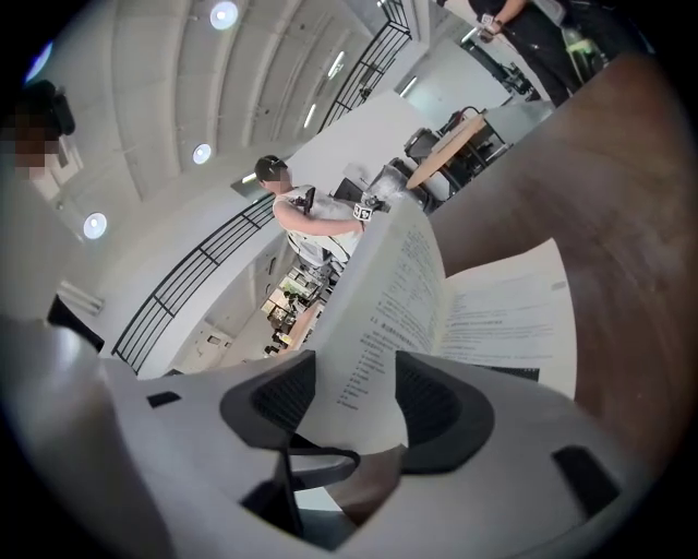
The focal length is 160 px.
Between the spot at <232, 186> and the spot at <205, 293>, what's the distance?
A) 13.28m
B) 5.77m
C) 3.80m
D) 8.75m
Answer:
C
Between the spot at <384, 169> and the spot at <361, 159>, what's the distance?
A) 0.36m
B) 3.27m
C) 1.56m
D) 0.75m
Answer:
C
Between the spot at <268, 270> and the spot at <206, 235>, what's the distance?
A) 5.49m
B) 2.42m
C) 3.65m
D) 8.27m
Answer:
B
